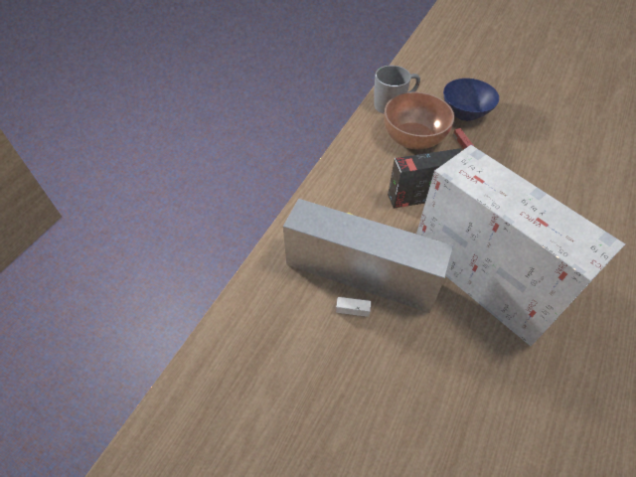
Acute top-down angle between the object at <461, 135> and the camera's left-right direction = 72 degrees
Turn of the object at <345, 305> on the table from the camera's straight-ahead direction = 82 degrees
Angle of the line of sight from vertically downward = 36 degrees
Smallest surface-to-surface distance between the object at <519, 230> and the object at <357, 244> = 0.020 m
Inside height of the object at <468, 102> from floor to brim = 0.049 m
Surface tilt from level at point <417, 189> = 90 degrees
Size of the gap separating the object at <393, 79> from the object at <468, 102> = 0.056 m
